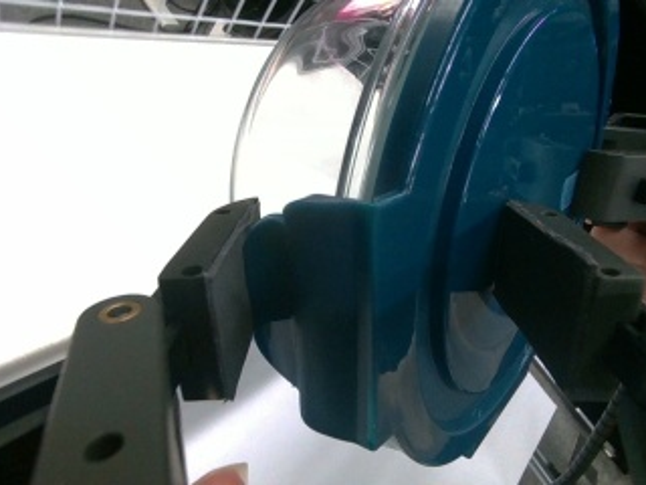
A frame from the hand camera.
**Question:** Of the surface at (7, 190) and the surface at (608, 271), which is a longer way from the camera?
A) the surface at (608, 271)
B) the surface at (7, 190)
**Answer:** B

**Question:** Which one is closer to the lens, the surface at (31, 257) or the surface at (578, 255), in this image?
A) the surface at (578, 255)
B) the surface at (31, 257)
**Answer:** A

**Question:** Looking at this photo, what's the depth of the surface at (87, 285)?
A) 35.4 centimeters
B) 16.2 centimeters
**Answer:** A

